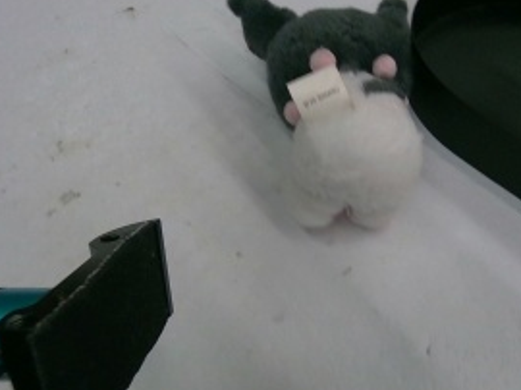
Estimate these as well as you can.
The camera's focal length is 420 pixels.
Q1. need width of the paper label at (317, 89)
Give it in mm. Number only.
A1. 17

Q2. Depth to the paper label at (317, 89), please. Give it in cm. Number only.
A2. 14

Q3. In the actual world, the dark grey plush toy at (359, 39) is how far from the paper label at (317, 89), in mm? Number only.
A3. 44

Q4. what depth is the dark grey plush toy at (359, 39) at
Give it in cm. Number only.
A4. 17

